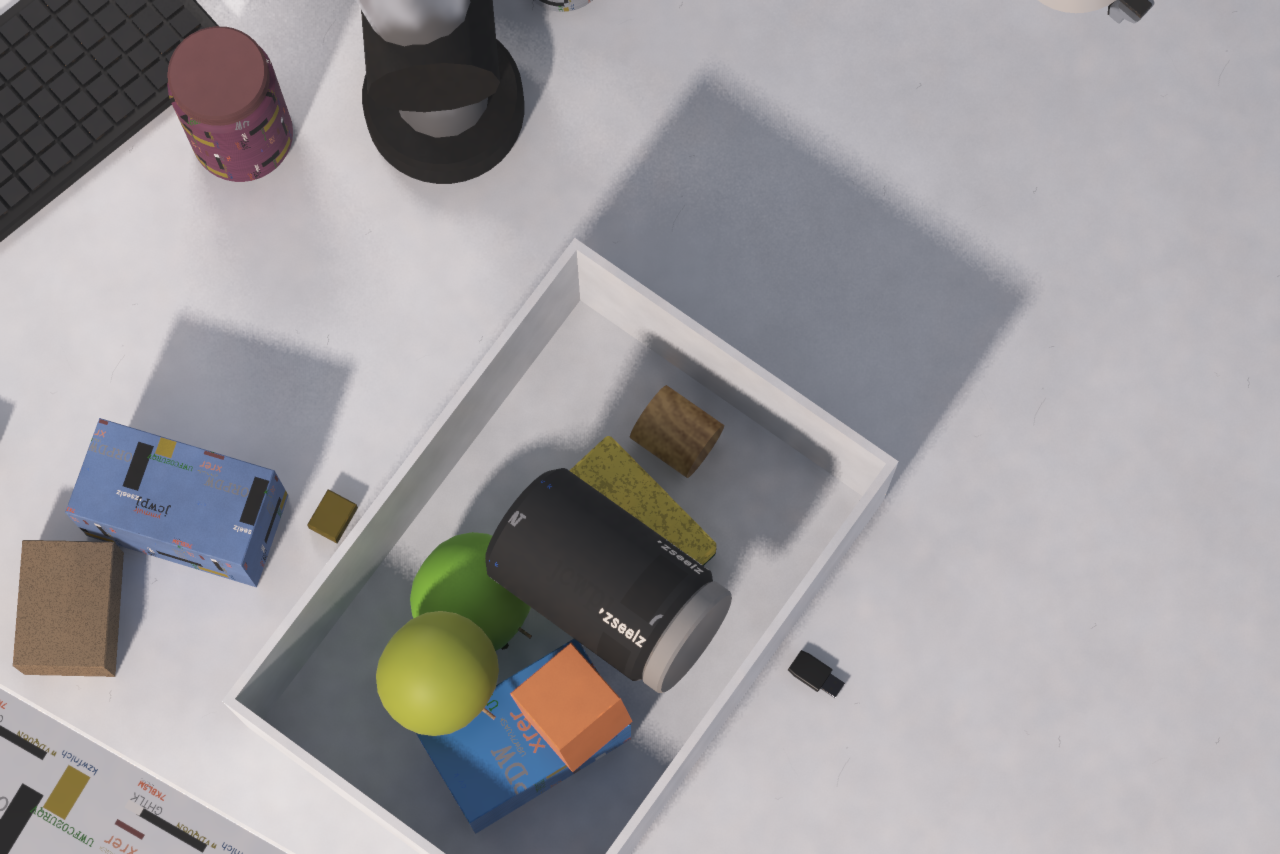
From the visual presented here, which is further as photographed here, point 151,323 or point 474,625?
point 151,323

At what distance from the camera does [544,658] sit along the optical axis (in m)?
1.829

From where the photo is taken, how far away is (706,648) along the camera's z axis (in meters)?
1.900

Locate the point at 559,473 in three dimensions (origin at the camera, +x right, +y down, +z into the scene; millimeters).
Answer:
(-52, 30, 1791)

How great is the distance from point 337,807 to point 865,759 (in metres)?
0.357

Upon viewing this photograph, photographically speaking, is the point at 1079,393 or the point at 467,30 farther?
the point at 1079,393

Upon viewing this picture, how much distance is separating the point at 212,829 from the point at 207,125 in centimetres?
103.1

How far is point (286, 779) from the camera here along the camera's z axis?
188.1cm

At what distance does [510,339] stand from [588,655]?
0.227 m

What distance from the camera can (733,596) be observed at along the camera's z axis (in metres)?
1.909

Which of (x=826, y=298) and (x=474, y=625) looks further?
(x=826, y=298)

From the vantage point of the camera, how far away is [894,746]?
6.190 ft

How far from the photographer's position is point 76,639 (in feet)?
6.118

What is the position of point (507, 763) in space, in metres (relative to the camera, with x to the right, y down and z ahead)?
(-0.086, 0.218, 1.812)

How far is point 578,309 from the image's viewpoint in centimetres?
195.8

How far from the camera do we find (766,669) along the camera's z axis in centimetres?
189.9

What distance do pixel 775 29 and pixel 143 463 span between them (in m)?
0.551
